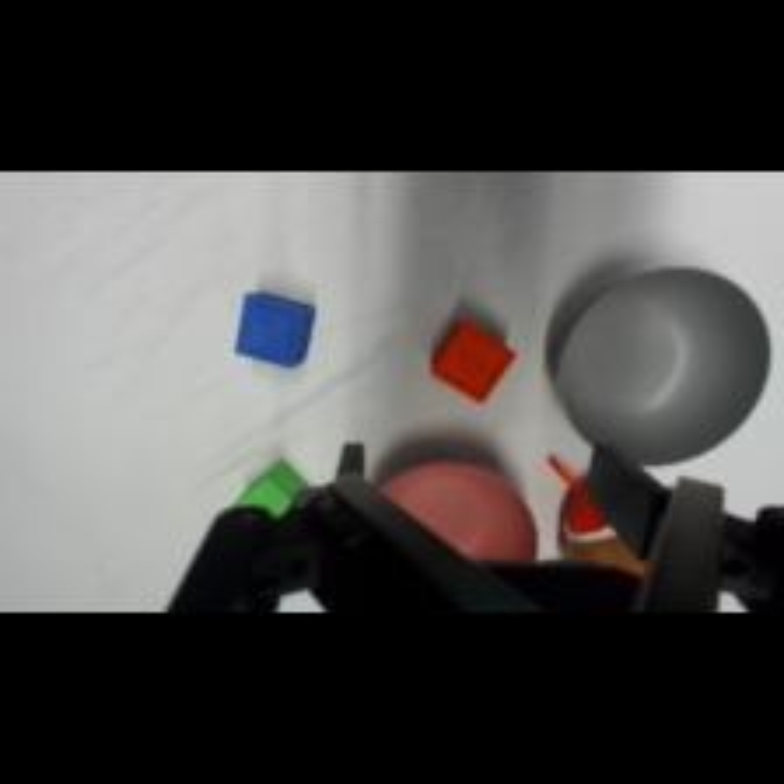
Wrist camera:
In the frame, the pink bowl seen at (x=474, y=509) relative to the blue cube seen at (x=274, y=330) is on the right.
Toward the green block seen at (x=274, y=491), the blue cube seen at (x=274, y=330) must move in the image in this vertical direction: down.
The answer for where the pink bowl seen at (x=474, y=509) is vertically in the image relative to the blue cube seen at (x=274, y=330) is down.
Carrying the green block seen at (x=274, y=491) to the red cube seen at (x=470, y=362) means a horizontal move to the right in the frame.
